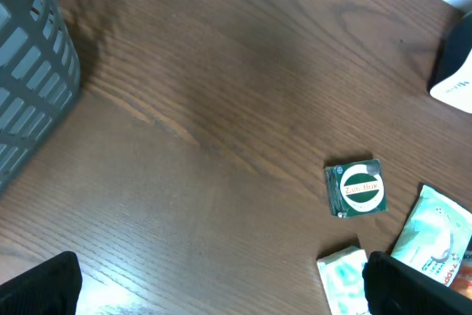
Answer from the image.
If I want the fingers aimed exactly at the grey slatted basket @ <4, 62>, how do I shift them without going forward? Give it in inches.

5.3 left / 1.9 up

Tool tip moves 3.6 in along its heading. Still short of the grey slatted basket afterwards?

Yep

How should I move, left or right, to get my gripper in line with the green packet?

right

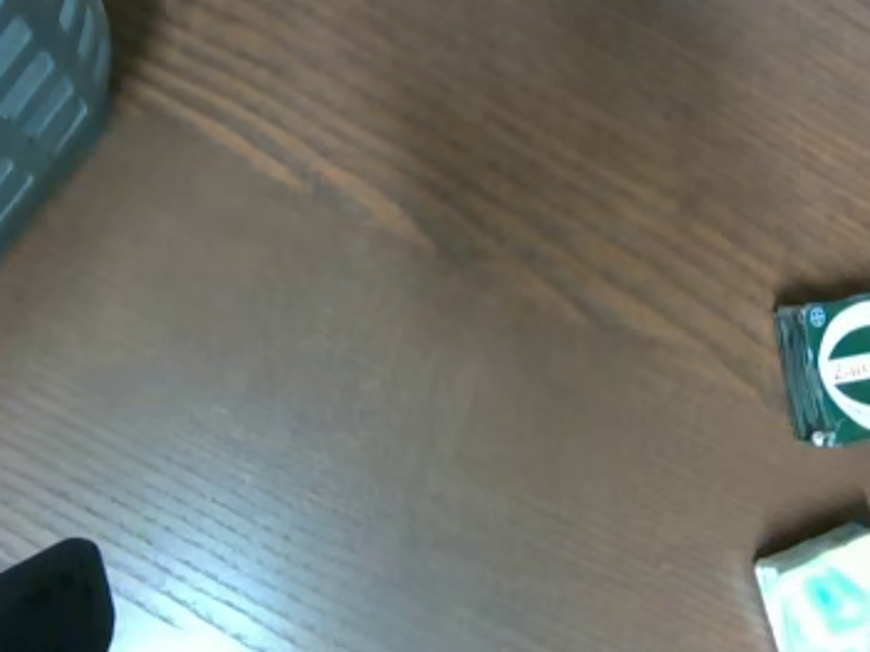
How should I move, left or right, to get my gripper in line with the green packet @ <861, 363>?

right

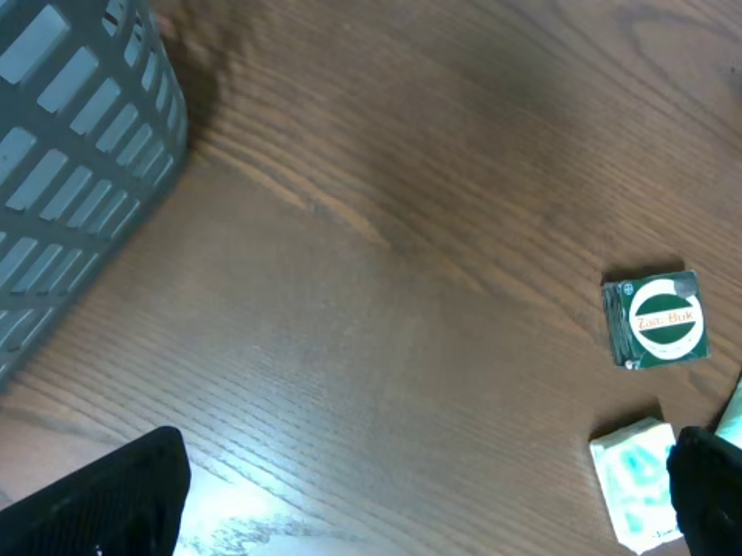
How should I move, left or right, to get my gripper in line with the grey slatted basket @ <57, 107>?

left

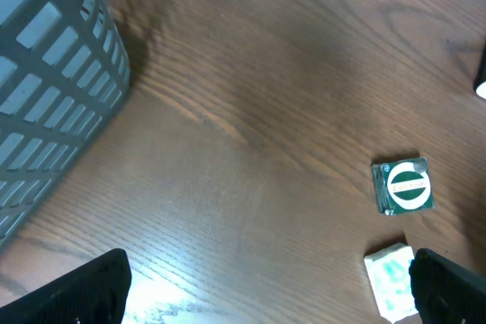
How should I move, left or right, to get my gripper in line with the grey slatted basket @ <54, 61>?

left

